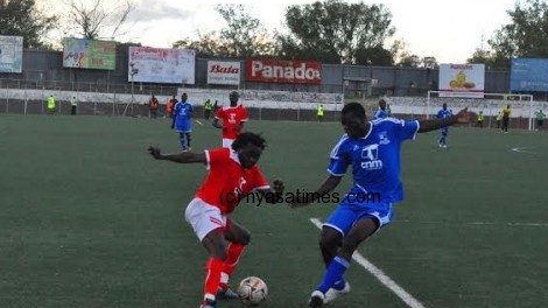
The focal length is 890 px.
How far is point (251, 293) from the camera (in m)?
7.06
